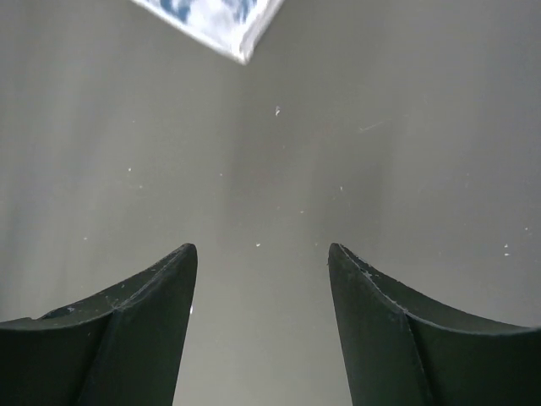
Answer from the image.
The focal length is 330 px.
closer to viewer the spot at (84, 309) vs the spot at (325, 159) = The spot at (84, 309)
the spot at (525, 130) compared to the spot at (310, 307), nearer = The spot at (525, 130)
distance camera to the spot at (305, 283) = 24.8 cm
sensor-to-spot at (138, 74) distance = 30.6 cm
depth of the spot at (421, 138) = 21.9 cm
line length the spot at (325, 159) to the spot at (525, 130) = 12.3 cm
